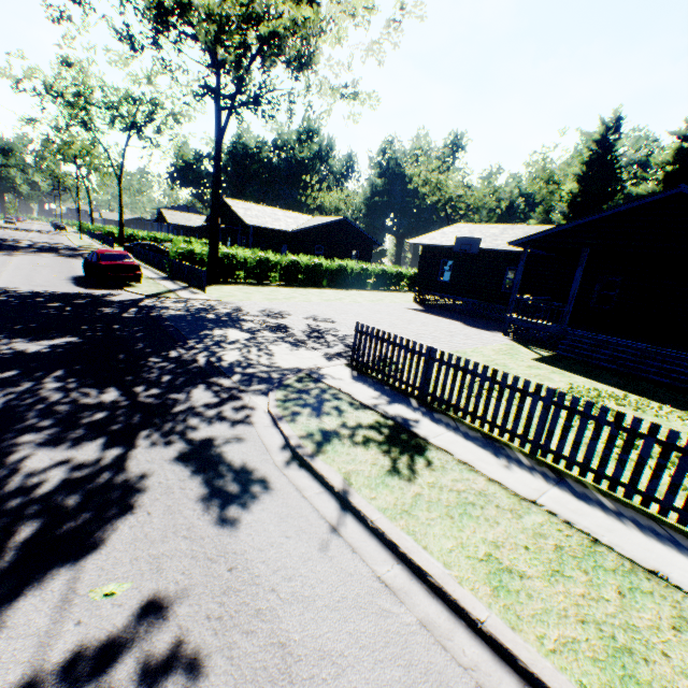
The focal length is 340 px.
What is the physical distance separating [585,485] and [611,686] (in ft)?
10.1

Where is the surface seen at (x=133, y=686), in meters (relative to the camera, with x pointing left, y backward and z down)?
(1.42, -2.32, 2.31)

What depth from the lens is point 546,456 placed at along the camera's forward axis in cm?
579

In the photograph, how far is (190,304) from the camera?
1484 cm

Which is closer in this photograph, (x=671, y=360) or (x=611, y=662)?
(x=611, y=662)

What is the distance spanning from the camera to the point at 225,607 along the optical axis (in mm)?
2898

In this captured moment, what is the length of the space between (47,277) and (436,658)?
2202 cm

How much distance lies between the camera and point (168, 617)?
2.77 meters

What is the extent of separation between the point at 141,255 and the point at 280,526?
32.5 m

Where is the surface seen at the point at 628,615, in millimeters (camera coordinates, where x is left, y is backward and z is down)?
(-2627, -3178, 2507)

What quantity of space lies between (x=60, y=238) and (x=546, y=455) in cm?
6801

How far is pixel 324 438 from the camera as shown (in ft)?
18.1

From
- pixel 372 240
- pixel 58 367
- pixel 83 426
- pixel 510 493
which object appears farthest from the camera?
pixel 372 240

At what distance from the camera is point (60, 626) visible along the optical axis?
8.57ft

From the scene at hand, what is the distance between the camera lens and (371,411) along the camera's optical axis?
6.72 m

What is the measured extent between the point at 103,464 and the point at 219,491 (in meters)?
1.58

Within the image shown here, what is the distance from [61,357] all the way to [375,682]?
27.8ft

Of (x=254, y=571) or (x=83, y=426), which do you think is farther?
(x=83, y=426)

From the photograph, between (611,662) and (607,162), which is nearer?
(611,662)

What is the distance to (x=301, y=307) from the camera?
59.2ft

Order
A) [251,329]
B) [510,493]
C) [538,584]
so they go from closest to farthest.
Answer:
[538,584] → [510,493] → [251,329]

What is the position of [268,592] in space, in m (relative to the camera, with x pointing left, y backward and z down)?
(0.68, -3.07, 2.22)

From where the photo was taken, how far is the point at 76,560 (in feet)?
10.3
